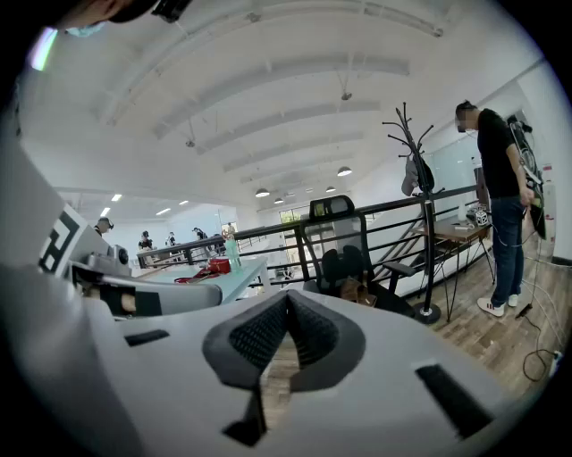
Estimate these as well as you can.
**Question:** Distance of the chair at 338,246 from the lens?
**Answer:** approx. 0.94 metres

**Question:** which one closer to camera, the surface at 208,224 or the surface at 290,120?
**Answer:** the surface at 290,120

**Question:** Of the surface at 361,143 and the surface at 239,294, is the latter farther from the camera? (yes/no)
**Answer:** no

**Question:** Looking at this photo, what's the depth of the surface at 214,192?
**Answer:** approx. 4.70 metres

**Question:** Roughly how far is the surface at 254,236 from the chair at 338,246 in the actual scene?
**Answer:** approx. 0.79 metres

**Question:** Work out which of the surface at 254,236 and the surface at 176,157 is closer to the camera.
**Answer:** the surface at 254,236

